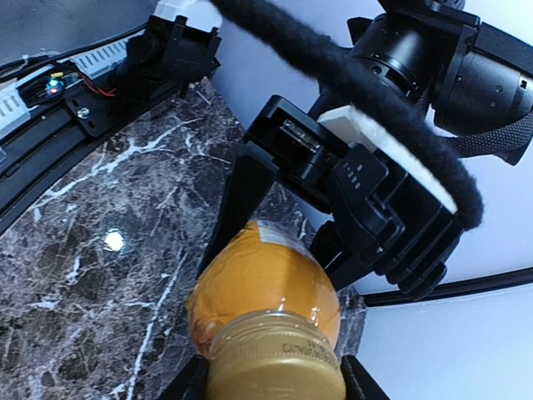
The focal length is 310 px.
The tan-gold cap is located 2.8 centimeters from the end effector's fingertips.
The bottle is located 2.3 centimeters from the end effector's fingertips.
